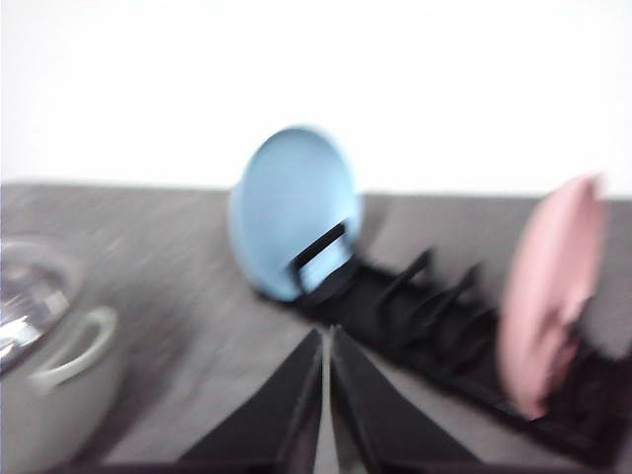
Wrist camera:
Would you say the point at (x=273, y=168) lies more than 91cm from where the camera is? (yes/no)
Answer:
no
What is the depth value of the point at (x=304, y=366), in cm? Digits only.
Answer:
10.0
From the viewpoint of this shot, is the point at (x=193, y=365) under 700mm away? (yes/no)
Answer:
yes
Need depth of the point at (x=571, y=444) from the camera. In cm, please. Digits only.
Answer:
36.0
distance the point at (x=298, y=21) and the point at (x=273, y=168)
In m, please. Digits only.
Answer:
0.279
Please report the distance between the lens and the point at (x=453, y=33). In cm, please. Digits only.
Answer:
61.5
